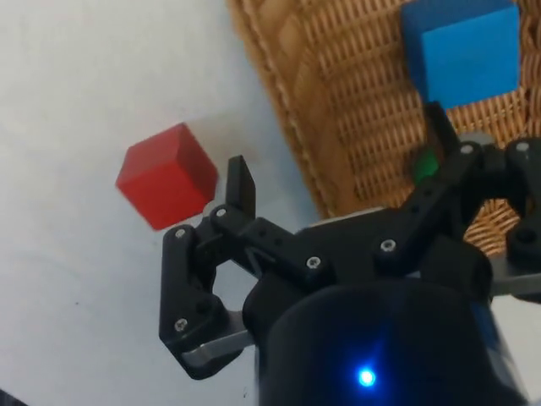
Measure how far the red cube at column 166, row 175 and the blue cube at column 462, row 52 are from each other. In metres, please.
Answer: 0.193 m.
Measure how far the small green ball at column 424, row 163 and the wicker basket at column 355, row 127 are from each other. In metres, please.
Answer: 0.054 m.
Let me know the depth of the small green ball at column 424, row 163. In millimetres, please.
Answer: 353 mm.
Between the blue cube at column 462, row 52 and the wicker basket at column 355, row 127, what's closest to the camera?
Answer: The blue cube.
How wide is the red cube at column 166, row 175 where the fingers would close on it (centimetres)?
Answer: 6.6 cm.
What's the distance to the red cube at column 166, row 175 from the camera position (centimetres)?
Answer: 34.1 cm.
